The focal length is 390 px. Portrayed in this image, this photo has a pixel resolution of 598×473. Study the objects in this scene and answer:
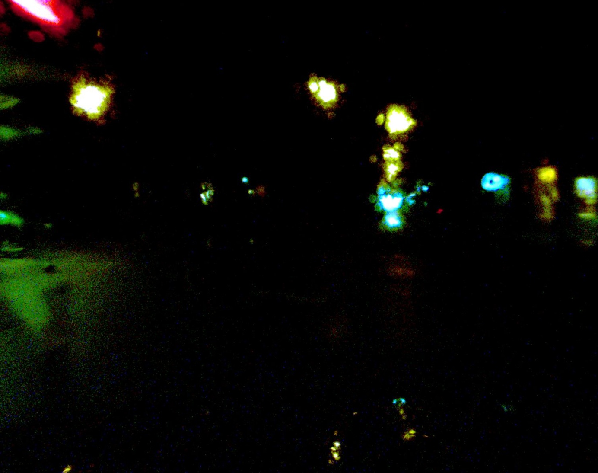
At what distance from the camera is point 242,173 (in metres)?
34.6

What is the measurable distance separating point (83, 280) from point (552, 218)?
22283 millimetres

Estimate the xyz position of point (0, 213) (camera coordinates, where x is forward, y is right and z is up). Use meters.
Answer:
(7.57, -5.02, 0.48)

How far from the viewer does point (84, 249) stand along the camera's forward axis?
580 inches

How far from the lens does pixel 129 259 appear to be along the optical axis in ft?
39.7

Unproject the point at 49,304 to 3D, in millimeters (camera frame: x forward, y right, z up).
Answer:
(6952, -3802, -988)

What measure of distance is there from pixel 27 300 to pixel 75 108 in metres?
49.1

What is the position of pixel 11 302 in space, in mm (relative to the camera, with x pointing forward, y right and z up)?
(7140, -4467, -975)

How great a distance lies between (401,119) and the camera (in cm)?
3576

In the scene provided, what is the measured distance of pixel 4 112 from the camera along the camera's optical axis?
9069mm

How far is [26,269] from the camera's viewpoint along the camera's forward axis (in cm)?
948

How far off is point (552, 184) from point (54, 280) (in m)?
22.9

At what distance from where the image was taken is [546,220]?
22.9 meters

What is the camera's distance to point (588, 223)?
61.7ft

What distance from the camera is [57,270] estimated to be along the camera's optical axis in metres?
10.1
